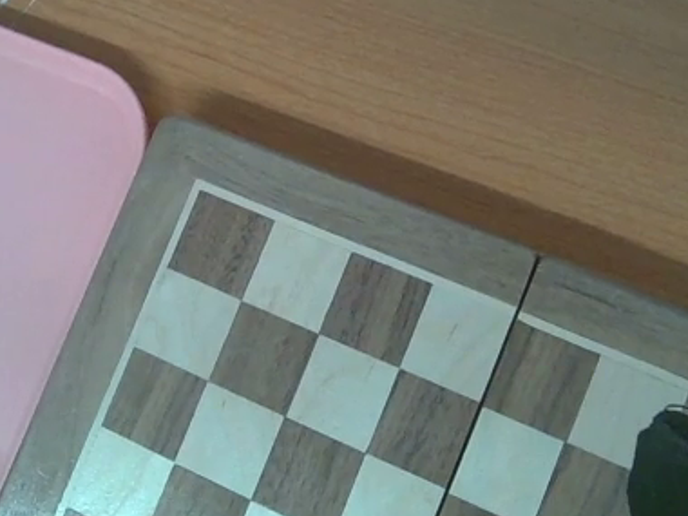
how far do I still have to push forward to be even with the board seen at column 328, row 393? 4.6 inches more.
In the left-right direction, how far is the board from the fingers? Roughly 0.4 inches to the right.
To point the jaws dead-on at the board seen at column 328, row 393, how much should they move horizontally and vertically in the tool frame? The gripper should go 0.4 inches to the right and 3.8 inches down.
